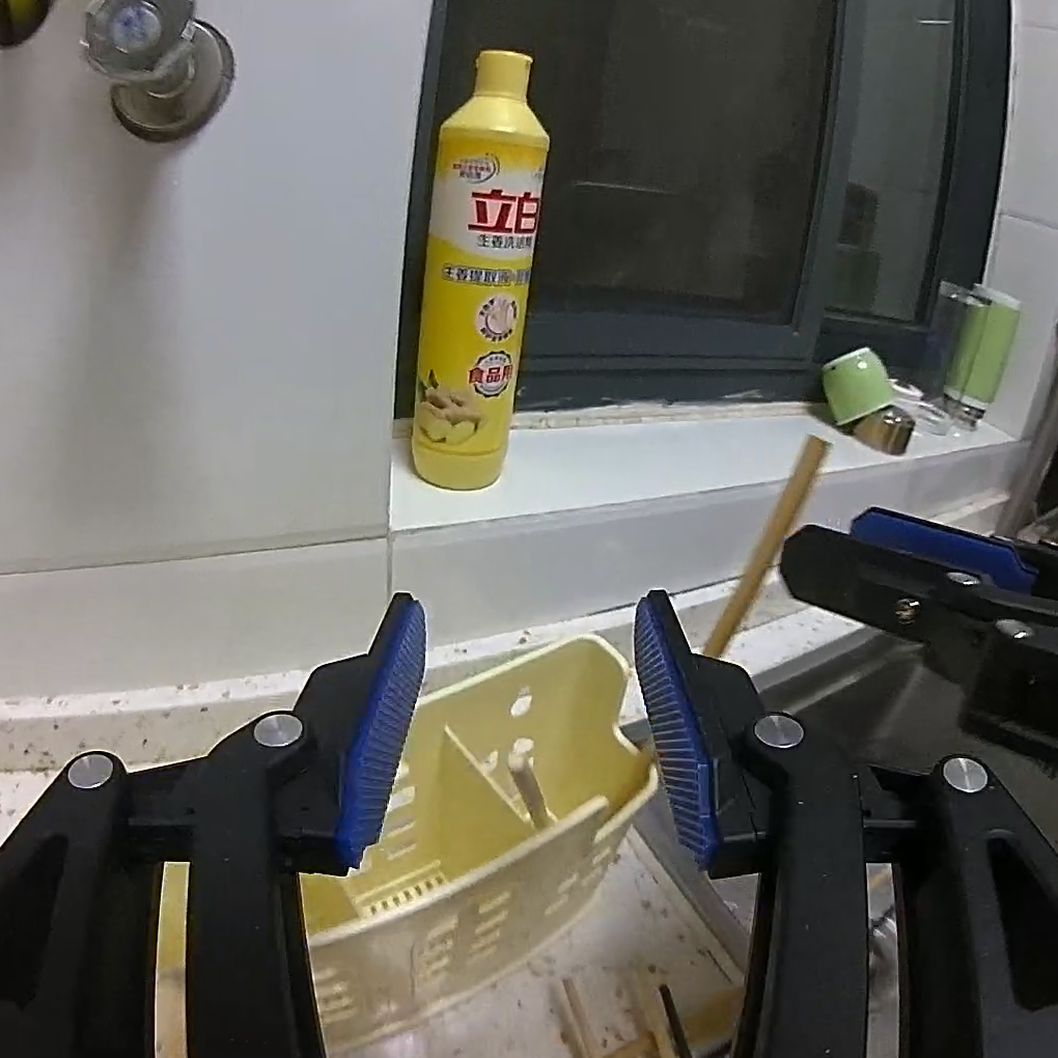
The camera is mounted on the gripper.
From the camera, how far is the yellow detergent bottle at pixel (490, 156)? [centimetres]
about 29.0 cm

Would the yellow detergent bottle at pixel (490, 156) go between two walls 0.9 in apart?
no

